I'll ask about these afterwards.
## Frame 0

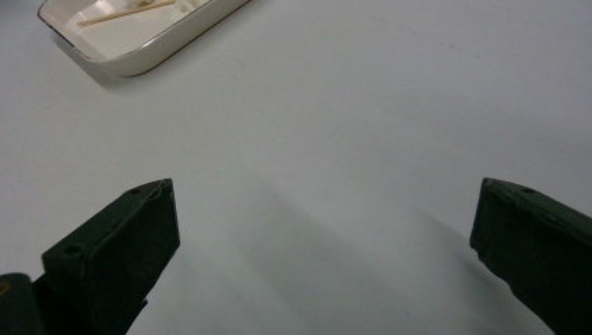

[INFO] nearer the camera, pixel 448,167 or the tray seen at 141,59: Pixel 448,167
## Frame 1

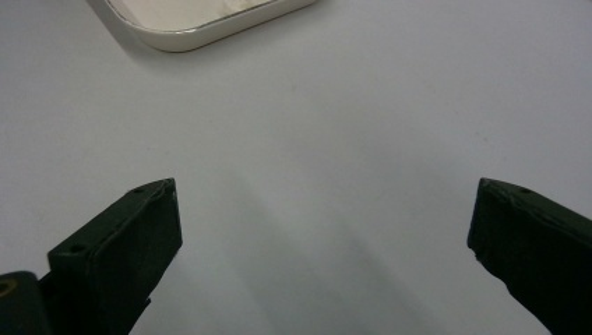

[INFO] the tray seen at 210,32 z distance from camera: 16.6 centimeters
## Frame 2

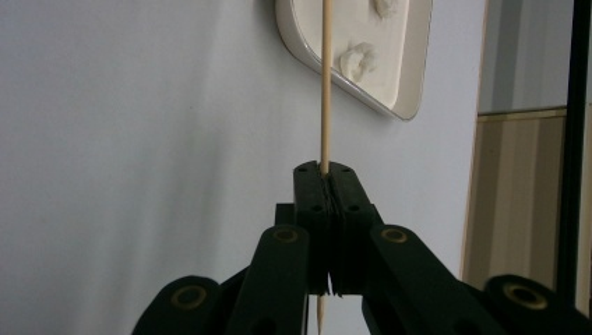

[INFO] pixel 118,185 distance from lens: 10.4 centimeters
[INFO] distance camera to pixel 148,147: 11.1 centimeters
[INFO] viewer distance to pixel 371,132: 22.5 centimeters
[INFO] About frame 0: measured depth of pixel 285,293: 10.4 centimeters
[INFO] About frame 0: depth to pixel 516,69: 14.2 centimeters
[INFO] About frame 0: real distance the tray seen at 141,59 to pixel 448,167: 18.3 centimeters
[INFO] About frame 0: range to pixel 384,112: 14.2 centimeters
